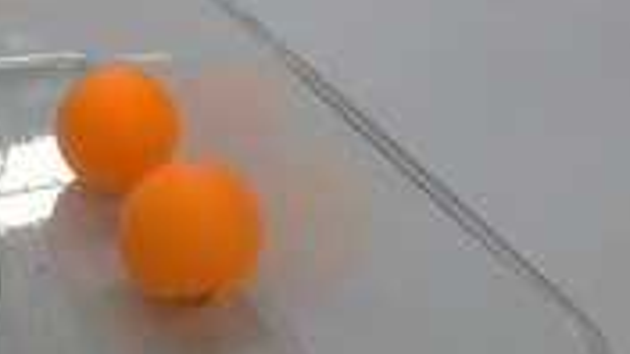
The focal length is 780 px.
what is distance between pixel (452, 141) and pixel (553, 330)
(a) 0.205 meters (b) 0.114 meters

a

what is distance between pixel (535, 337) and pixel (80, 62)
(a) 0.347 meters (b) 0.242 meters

b

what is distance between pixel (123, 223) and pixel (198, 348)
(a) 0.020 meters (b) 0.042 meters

b

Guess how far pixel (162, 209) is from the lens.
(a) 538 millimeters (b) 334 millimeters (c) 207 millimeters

c

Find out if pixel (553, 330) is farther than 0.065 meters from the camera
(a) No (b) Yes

b

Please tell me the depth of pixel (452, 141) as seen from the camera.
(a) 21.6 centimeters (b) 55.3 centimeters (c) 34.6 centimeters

c

